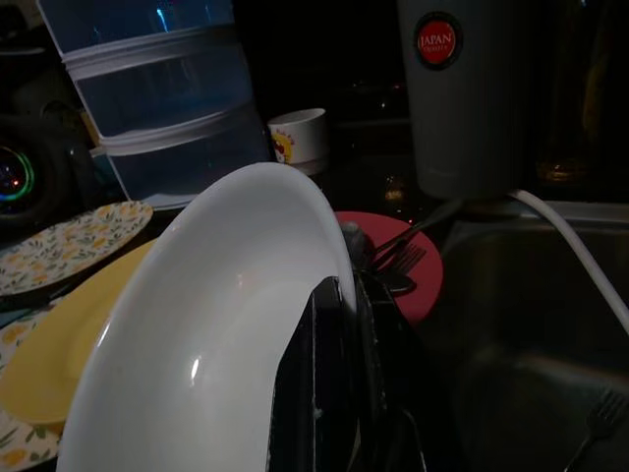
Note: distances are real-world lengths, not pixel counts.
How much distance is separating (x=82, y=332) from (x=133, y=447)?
19.5 cm

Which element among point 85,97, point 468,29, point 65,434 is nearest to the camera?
point 65,434

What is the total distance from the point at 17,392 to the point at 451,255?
35.7cm

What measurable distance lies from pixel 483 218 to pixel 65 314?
397mm

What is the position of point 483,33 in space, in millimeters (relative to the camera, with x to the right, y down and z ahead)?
(139, -157, 319)

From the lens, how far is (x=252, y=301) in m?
0.174

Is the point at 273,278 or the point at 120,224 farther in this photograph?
the point at 120,224

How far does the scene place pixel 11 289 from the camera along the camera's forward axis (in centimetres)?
38.3

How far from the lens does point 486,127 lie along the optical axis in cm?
35.7

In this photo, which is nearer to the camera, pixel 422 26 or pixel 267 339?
pixel 267 339

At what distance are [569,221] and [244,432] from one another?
0.355 meters

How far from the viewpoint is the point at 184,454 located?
0.152 meters

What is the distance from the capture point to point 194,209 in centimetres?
17.8

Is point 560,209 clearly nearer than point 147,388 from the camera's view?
No

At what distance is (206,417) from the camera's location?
161 millimetres

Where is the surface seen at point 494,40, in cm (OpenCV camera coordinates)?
(15.0, -15.2, 32.1)

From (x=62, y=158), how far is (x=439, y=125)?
49.9cm

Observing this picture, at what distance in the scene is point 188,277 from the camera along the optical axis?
0.184m

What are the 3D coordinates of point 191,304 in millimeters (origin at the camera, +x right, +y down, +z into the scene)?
(-58, 37, 184)

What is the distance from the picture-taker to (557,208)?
0.381 m

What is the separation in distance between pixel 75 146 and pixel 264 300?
1.724 ft

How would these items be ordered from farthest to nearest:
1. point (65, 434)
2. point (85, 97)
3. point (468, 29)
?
point (85, 97)
point (468, 29)
point (65, 434)

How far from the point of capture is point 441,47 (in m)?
0.334
